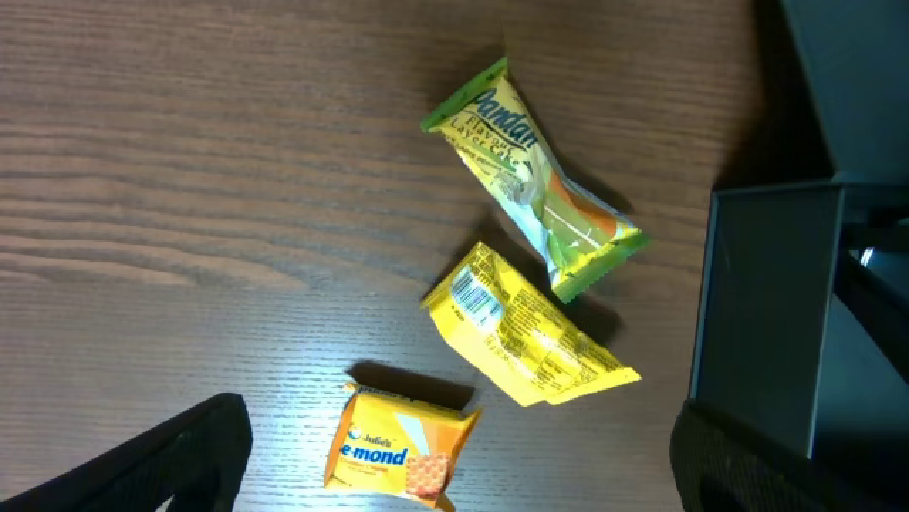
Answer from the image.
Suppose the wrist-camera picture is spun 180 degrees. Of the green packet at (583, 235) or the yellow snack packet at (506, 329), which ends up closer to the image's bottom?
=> the green packet
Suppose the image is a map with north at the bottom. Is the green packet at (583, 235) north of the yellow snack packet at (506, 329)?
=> no
